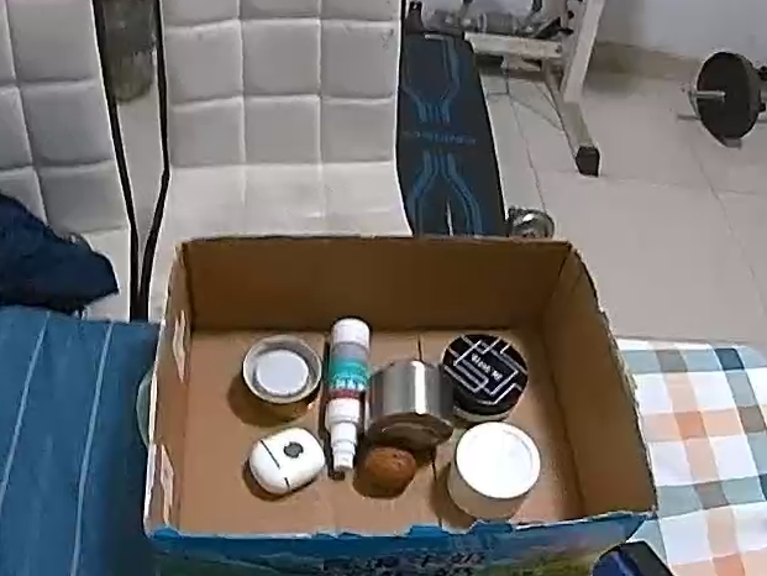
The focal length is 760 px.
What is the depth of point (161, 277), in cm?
110.1
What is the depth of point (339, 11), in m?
1.079
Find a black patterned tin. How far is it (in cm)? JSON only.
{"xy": [488, 371], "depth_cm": 59.0}
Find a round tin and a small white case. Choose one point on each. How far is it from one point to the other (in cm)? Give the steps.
Round tin: at (282, 371), depth ≈ 59.7 cm
Small white case: at (282, 459), depth ≈ 54.9 cm
Gap in the image plane ≈ 6.1 cm
Depth gap = 59.7 - 54.9 = 4.8 cm
Distance = sqrt(gap in the image plane^2 + depth gap^2) = sqrt(6.1^2 + 4.8^2) = 7.8 cm
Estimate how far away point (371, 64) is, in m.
1.138
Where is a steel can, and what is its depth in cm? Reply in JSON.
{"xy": [405, 392], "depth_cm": 55.1}
